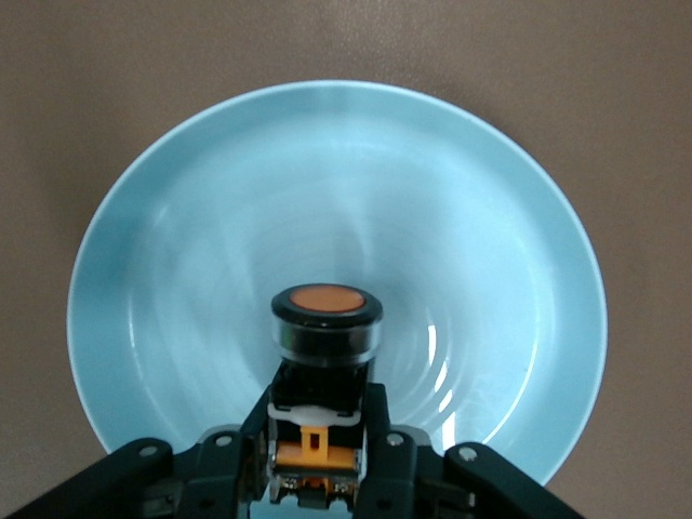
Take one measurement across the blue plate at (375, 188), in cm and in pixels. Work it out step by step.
Actual span ≈ 17.2 cm
Opposite edges: (77, 254), (604, 293)
Span in pixels = sqrt((604 - 77)^2 + (293 - 254)^2) = 528 px
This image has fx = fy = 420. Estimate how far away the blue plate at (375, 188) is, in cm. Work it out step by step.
Depth = focal length * actual span / span in pixels = 420 * 17.2 / 528 = 13.7 cm
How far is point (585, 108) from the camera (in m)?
0.142
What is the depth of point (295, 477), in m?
0.127
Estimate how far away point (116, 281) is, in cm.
14.8
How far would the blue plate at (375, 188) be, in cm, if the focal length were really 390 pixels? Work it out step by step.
Depth = focal length * actual span / span in pixels = 390 * 17.2 / 528 = 12.7 cm
